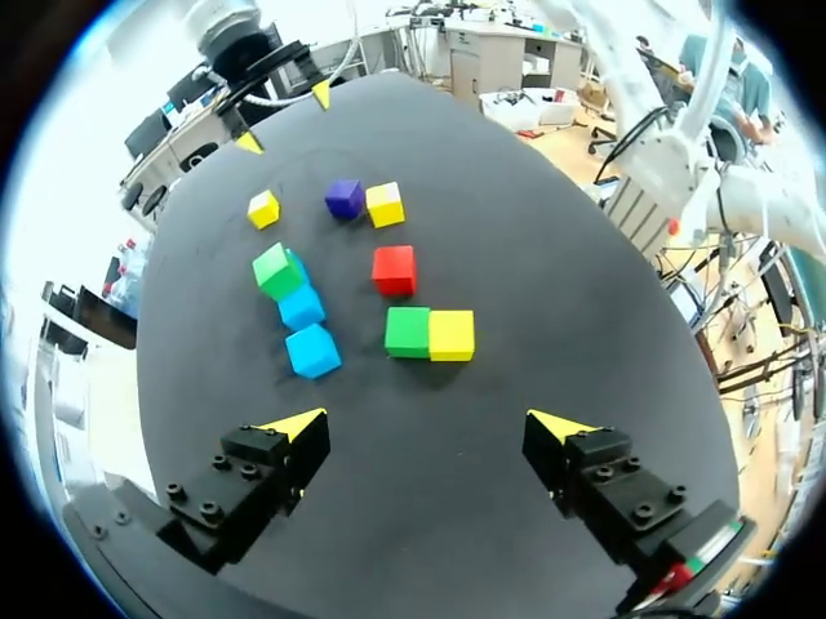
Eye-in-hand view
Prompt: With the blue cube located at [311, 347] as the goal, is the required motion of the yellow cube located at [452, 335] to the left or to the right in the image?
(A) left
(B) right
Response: A

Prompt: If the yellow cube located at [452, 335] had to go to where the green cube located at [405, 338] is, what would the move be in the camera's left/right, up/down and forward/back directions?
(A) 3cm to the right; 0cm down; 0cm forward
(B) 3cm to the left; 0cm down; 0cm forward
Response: B

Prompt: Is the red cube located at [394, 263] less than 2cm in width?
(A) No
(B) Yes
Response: A

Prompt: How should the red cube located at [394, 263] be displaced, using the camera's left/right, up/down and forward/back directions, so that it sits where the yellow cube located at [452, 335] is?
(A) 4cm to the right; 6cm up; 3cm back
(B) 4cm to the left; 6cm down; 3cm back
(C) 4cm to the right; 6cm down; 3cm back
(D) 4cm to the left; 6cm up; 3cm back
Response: C

